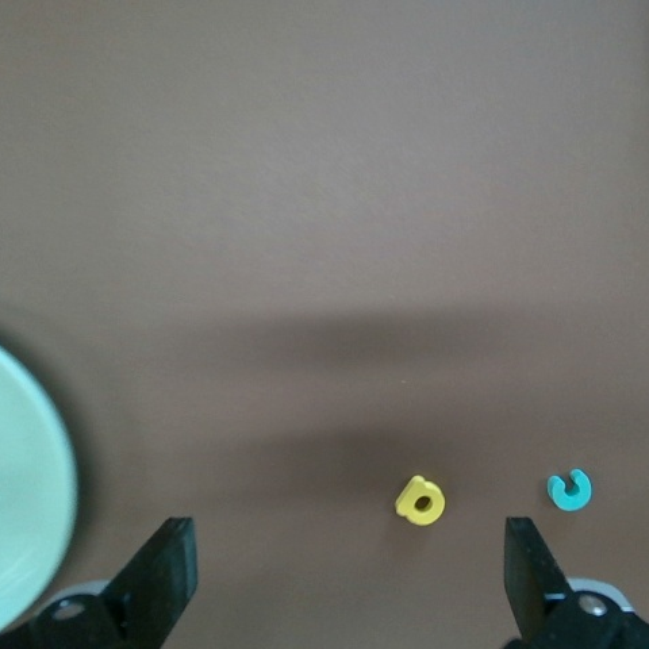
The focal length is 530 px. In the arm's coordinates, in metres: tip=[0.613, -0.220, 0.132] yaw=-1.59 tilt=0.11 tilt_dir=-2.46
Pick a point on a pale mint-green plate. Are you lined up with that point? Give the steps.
Pale mint-green plate: pixel (11, 469)
Spot straight below the gripper: (349, 397)
Offset right in the picture: about -0.184 m
Offset up in the picture: about -0.030 m
Picture right, in the arm's axes = (cos(yaw), sin(yaw)) = (cos(-1.59), sin(-1.59)) = (-0.019, -1.000)
Picture up, in the arm's axes = (-sin(yaw), cos(yaw)) = (1.000, -0.019)
Move = offset right * picture right + offset up * picture up = -0.184 * (-0.019, -1.000) + (-0.030) * (1.000, -0.019) = (-0.027, 0.185) m
Goal = tip + move = (0.613, -0.220) + (-0.027, 0.185) = (0.586, -0.035) m
Distance to move = sqrt((-0.027)^2 + 0.185^2) = 0.187 m
Lined up (within 0.02 m)? 0.187 >= 0.02, so no
